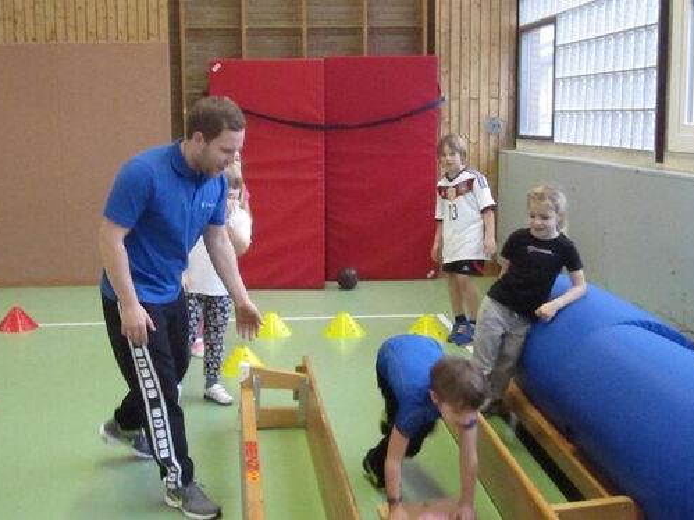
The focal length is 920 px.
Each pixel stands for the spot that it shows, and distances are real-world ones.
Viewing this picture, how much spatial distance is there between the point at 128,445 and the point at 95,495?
46 cm

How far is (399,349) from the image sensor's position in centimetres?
355

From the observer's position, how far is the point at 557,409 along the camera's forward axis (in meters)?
3.71

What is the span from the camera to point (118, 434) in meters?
4.01

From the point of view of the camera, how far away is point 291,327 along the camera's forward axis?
21.1ft

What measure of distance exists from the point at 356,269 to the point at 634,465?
207 inches

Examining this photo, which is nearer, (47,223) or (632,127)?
(632,127)

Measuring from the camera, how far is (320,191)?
7966mm

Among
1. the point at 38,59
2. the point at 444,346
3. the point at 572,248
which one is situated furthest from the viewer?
the point at 38,59

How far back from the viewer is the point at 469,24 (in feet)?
28.0

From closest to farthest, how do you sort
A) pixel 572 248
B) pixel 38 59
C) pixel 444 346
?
1. pixel 572 248
2. pixel 444 346
3. pixel 38 59

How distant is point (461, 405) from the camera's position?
2.84m

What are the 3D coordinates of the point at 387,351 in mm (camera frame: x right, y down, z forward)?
(159, 360, 3630)

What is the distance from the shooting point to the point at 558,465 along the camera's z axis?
12.4 ft

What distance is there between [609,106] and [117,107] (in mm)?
4136

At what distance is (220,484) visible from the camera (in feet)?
12.3

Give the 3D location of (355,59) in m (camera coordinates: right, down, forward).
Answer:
(0.07, -1.74, 7.93)

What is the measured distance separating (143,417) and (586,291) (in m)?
2.01

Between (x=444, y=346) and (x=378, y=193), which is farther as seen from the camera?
(x=378, y=193)

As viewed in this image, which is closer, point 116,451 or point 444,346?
point 116,451

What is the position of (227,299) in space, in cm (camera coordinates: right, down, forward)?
(-61, 20, 465)

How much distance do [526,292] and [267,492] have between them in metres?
1.43

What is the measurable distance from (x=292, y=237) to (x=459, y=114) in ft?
6.74
